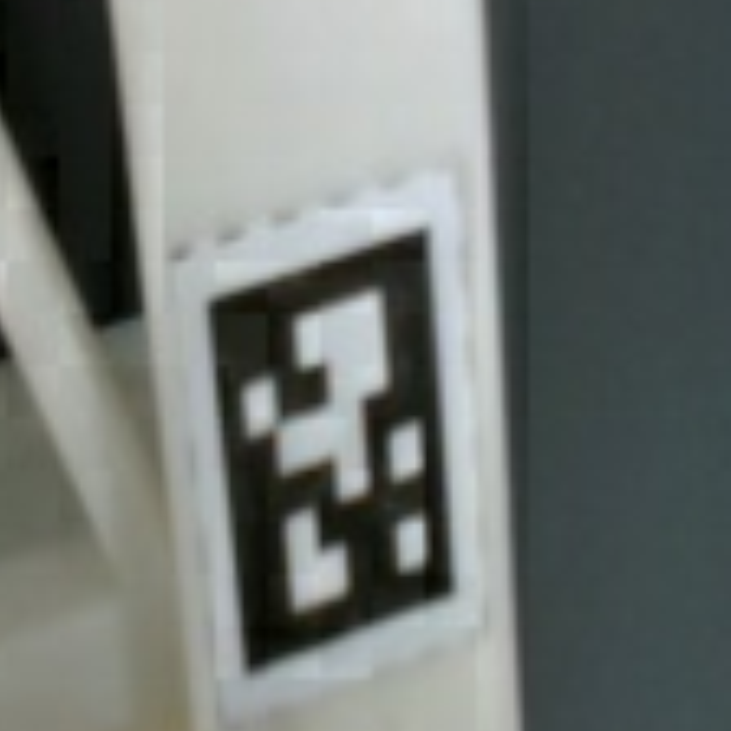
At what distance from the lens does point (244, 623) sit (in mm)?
90

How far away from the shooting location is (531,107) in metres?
0.196

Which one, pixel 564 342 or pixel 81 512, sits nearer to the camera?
pixel 81 512

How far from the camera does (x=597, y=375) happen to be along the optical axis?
208 millimetres

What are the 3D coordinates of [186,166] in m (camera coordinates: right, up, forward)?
(-0.015, 0.009, 0.083)

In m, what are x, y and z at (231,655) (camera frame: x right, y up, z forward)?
(-0.012, -0.015, 0.090)

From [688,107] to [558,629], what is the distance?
6.3cm

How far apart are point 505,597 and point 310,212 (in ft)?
0.093

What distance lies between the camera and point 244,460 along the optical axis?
88mm

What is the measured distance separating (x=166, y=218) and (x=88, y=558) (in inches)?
1.01

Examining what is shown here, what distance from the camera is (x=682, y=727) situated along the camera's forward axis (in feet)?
0.739

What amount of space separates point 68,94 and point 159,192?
0.095m

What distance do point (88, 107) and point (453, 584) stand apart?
0.100 meters

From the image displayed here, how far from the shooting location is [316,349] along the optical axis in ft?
0.289

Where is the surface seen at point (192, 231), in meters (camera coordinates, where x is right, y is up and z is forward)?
(-0.014, 0.006, 0.084)

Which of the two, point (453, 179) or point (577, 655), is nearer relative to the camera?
point (453, 179)

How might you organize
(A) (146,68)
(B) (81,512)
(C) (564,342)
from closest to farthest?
1. (A) (146,68)
2. (B) (81,512)
3. (C) (564,342)

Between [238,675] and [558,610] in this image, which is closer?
[238,675]

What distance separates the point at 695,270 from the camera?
0.211 m

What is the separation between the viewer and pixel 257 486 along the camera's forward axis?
89 millimetres

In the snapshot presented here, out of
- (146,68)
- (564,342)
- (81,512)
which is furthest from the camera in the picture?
(564,342)

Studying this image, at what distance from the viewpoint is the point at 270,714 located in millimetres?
92
